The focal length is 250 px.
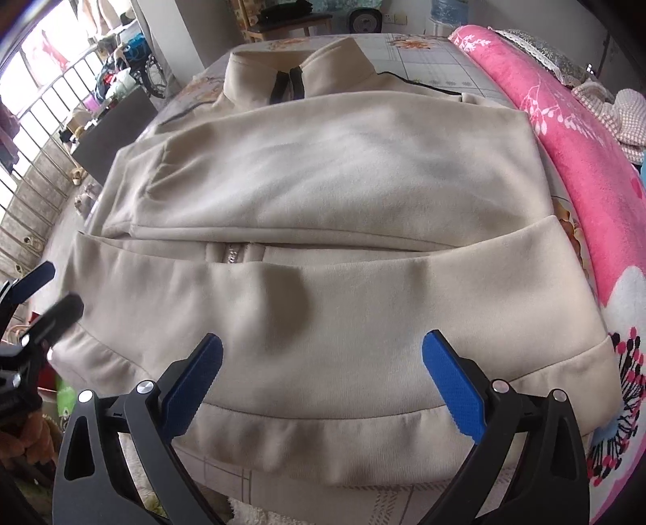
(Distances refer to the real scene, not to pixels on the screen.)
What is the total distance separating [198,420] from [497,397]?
0.14 metres

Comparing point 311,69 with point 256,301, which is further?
point 311,69

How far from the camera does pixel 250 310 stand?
0.13 meters

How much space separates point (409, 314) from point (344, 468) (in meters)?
0.09

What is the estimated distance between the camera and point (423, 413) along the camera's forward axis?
107mm

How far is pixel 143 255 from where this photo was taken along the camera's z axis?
16.3 cm

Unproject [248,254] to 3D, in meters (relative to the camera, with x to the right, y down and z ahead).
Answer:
(-0.046, -0.009, 0.156)

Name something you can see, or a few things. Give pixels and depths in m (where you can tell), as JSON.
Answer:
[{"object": "large cream zip jacket", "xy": [323, 202], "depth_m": 0.147}, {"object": "rolled pink blanket", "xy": [586, 141]}]

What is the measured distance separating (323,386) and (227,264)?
9.1 centimetres

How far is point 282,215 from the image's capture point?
150 mm

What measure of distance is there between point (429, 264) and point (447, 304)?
26 millimetres

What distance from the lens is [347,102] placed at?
19.4 centimetres

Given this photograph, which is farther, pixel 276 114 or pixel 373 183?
pixel 276 114

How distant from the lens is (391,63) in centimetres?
28.1

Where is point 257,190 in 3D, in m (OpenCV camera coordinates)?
(-0.042, -0.053, 0.160)

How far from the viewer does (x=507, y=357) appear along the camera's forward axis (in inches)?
4.12

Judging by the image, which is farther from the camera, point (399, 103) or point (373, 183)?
point (399, 103)

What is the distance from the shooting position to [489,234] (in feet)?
0.42
